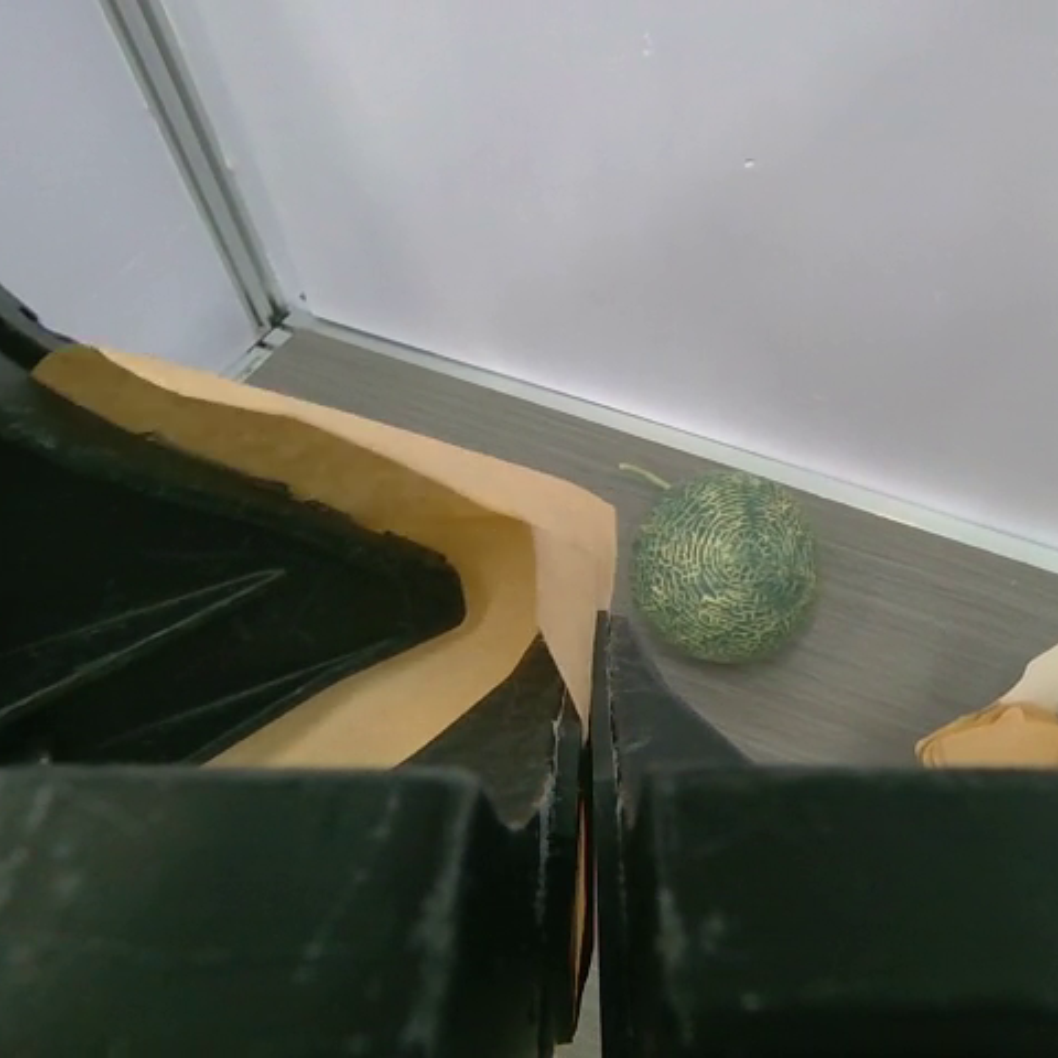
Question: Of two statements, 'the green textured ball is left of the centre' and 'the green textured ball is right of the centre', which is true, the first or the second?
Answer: The second.

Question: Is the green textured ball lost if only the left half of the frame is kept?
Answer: Yes.

